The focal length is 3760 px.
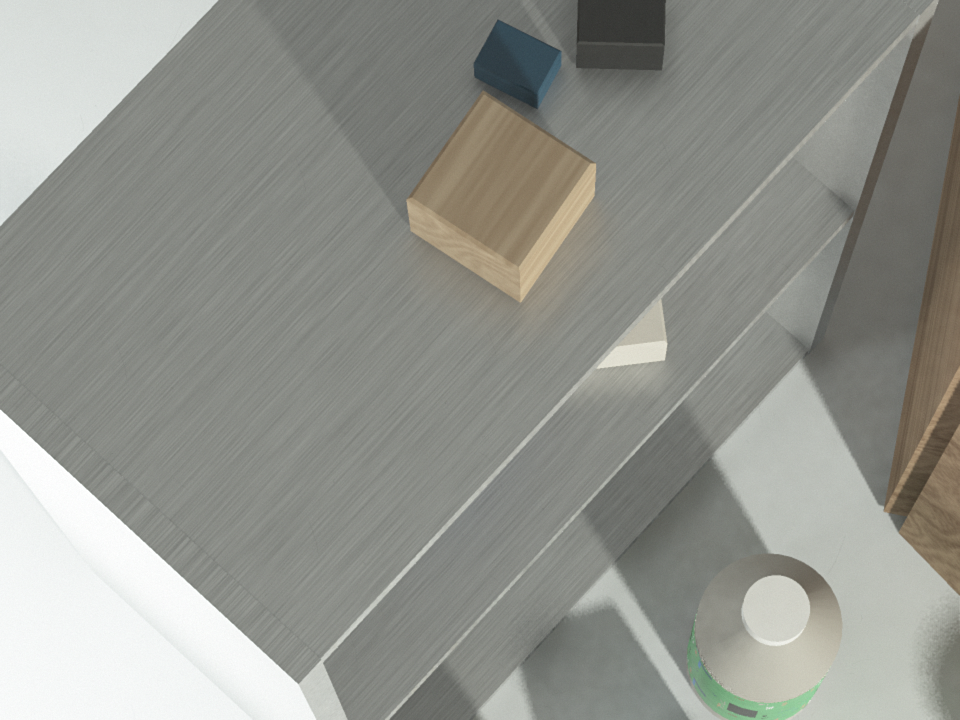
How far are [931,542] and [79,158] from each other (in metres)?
0.633

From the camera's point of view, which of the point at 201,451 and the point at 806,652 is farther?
the point at 806,652

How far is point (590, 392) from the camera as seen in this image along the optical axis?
158.8cm

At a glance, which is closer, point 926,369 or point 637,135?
point 637,135

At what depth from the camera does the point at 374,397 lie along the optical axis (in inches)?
51.36

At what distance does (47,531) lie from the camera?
1874 millimetres

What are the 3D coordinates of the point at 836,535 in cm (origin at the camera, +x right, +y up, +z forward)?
(17.7, -8.7, 186.8)

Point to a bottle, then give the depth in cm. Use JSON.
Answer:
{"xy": [763, 638], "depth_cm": 167.8}

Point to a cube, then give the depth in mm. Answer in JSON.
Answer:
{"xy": [501, 196], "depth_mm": 1271}

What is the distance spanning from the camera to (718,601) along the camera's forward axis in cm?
172.3

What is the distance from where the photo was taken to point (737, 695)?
1743 mm

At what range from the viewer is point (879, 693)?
1.851 m

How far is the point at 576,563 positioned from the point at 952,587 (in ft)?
0.612

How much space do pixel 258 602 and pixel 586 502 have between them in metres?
0.317

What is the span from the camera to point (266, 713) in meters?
1.670

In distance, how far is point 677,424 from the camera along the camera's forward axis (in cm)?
186.9

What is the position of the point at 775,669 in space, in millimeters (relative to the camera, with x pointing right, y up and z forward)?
(134, -141, 1711)

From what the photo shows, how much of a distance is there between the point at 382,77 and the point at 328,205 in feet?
0.165
